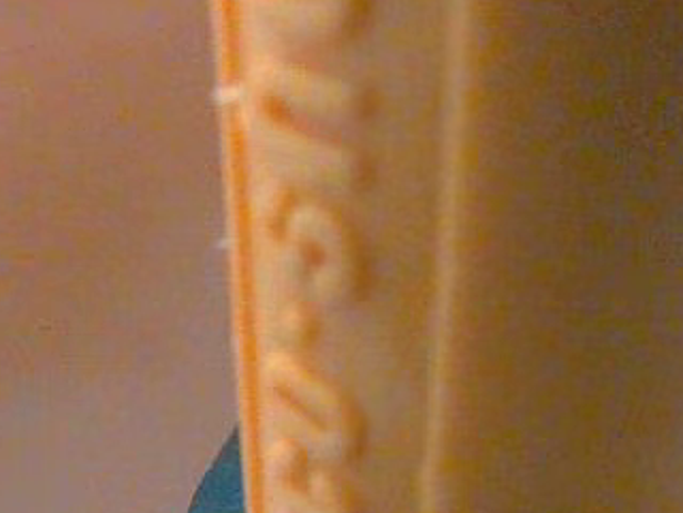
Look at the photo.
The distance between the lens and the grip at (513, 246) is 5 centimetres.
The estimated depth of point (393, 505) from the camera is 6 centimetres.
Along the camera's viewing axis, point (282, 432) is 7 centimetres out.
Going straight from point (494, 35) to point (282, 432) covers 3 centimetres.
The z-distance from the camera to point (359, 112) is 5 centimetres.
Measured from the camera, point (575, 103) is 5 centimetres away.
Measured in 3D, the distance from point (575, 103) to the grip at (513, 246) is 1 centimetre.
